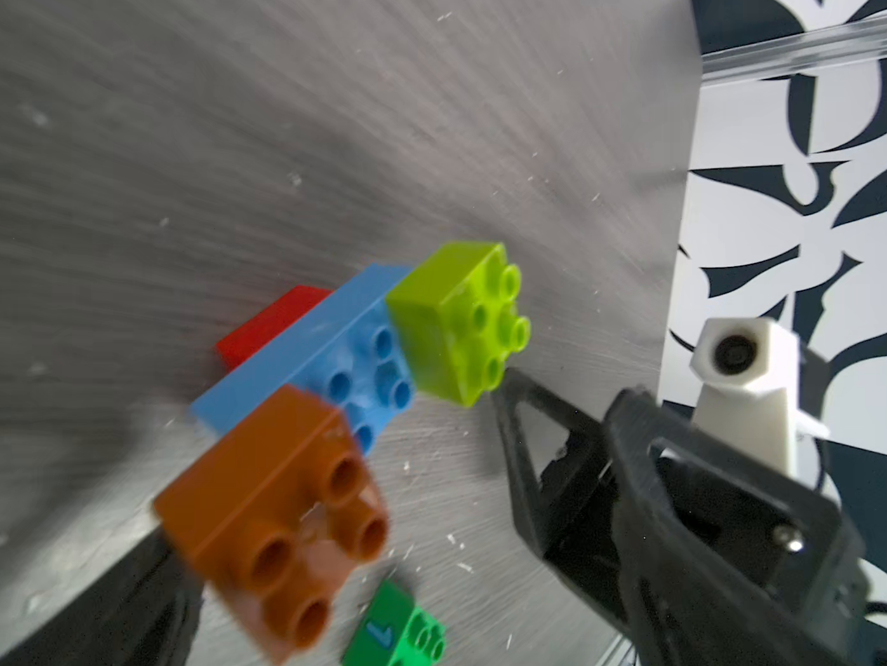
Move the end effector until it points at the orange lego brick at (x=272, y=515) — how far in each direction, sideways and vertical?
left: 2.2 cm and up: 2.6 cm
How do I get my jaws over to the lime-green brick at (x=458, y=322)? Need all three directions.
right: 1.2 cm, up: 3.3 cm and forward: 2.7 cm
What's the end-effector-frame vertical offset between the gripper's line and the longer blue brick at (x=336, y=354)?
up: 2.9 cm
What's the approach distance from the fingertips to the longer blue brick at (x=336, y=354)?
2.1 cm
